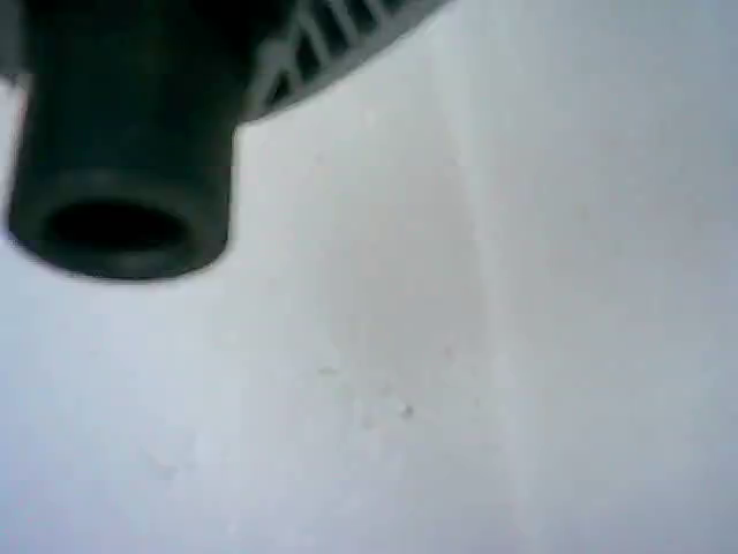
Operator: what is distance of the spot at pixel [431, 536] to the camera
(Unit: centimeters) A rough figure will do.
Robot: 25
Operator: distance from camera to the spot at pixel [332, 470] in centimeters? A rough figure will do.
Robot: 26
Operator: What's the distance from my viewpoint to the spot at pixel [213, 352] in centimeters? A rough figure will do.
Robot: 27
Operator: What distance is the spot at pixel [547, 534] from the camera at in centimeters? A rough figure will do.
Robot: 24
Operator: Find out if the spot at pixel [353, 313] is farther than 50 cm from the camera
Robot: Nope.
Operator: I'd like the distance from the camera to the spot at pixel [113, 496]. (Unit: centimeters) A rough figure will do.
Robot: 27
